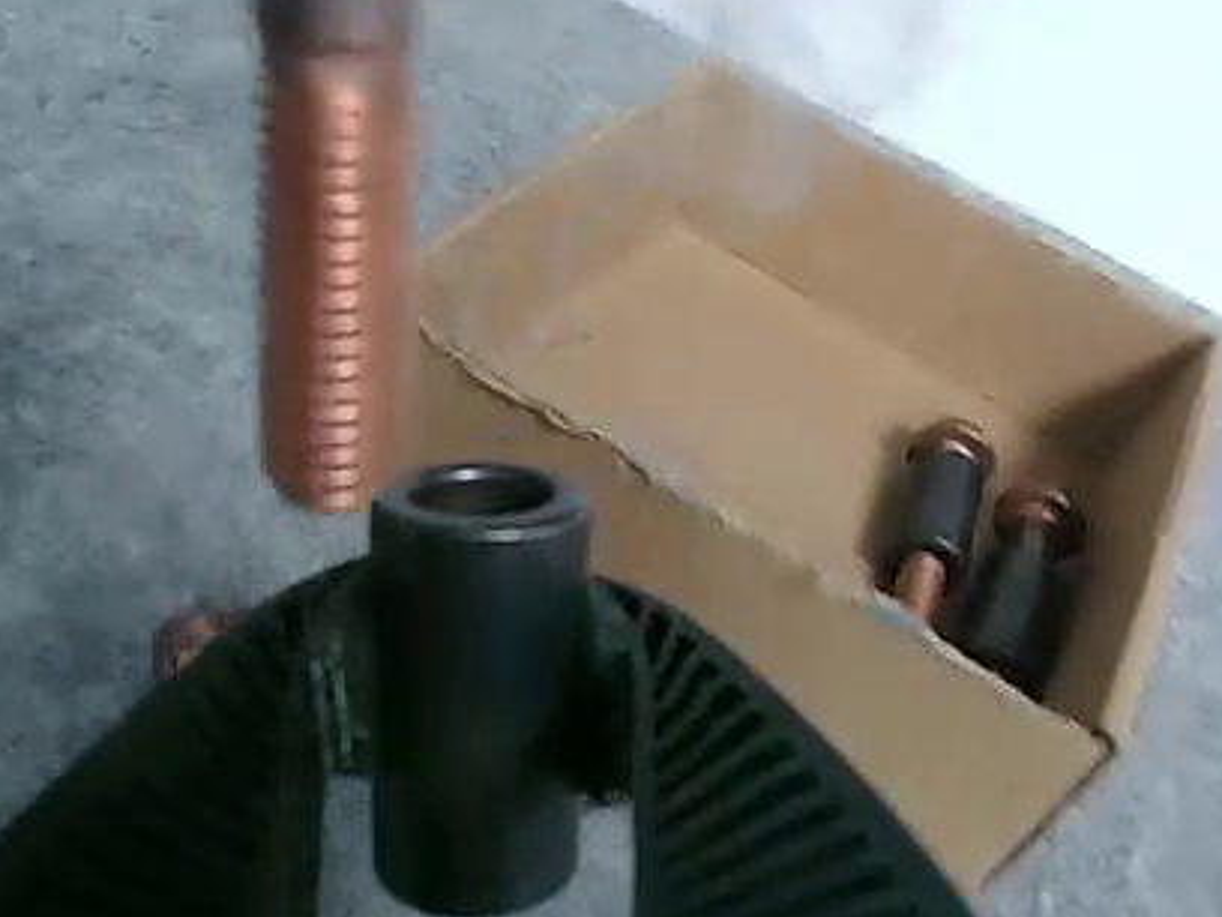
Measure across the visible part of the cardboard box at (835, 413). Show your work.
Physical size ≈ 15.4 cm
Edges: (532, 177), (1149, 658)
Size in the image = √((1149 - 532)² + (658 - 177)²) = 782 px
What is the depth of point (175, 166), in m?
0.351
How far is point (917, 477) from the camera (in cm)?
31.2
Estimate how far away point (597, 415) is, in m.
0.318
